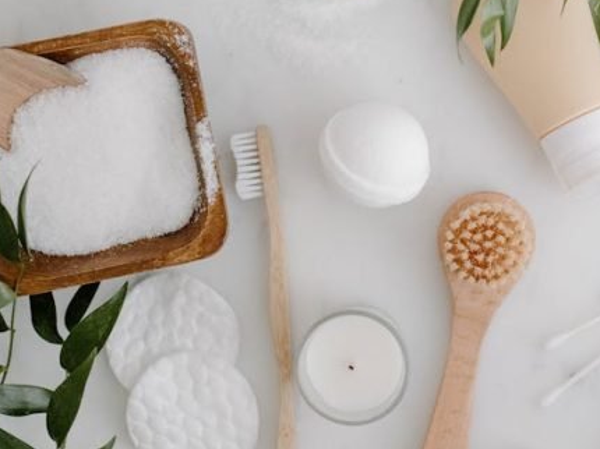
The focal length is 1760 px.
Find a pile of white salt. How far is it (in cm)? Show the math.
Pixel: (102, 158)
Opposite edges: (28, 229), (177, 80)
Span in the image = √((177 - 28)² + (229 - 80)²) = 211 px
True span ≈ 8.3 cm
Distance from the camera = focal length · true span / span in the image = 1760 · 8.3 / 211 = 69.2 cm
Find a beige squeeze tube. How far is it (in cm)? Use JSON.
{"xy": [563, 78], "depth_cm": 72.1}
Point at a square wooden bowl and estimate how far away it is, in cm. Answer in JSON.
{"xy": [120, 254], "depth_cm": 69.4}
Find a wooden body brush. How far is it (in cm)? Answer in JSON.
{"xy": [476, 301], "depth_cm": 73.8}
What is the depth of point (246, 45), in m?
0.751
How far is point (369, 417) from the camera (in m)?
0.735
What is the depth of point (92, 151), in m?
0.696
